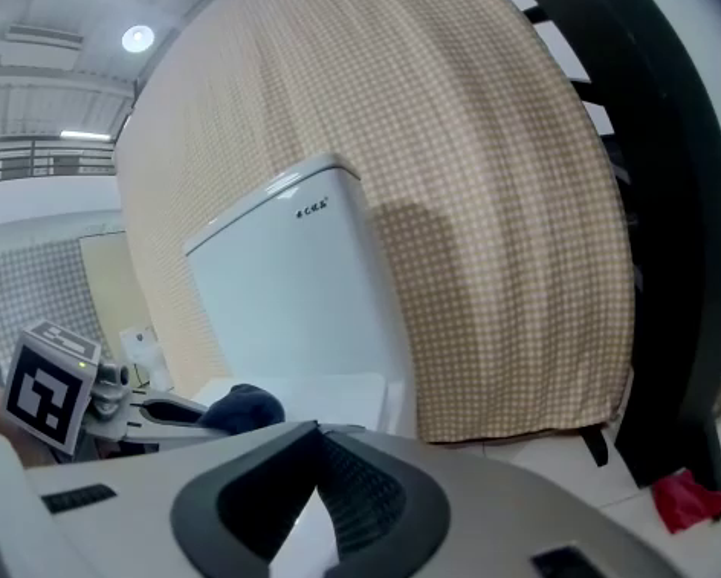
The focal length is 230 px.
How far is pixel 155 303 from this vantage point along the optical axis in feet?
2.765

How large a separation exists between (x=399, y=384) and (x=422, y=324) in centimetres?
23.1

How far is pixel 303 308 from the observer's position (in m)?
0.308

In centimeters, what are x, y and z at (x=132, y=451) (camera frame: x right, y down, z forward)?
(-19.1, 13.9, 10.9)

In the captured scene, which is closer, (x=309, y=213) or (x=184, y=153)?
(x=309, y=213)

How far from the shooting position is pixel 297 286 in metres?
0.305

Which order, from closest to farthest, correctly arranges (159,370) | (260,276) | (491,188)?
1. (260,276)
2. (491,188)
3. (159,370)

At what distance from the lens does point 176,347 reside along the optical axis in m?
0.849

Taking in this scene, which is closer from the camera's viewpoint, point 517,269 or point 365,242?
point 365,242

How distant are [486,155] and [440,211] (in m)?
0.144

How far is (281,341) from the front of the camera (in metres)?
0.330

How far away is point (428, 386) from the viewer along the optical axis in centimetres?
51.2

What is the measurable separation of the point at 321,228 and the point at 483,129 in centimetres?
39.2

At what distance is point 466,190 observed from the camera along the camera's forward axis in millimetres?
426

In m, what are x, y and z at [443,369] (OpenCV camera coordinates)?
(0.190, 0.175, 0.497)

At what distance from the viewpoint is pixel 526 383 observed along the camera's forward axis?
1.478 feet

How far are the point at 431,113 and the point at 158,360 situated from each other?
241.2 centimetres

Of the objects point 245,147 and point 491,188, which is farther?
point 245,147

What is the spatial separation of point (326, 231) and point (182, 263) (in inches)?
29.26

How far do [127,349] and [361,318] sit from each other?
2503mm

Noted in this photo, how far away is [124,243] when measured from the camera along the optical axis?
1.724 m

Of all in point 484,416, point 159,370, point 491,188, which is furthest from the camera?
point 159,370

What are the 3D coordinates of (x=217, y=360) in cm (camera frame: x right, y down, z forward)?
(-53.9, 26.8, 74.3)
